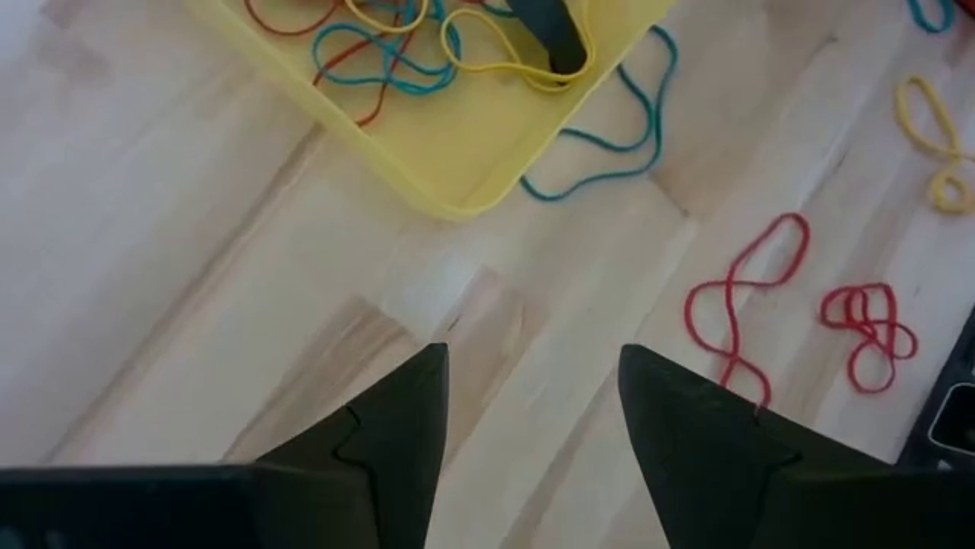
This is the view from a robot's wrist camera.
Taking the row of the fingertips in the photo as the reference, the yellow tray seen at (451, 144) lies above it.
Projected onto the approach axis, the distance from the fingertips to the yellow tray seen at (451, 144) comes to 15.5 cm.
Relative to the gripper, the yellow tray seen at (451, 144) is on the left.
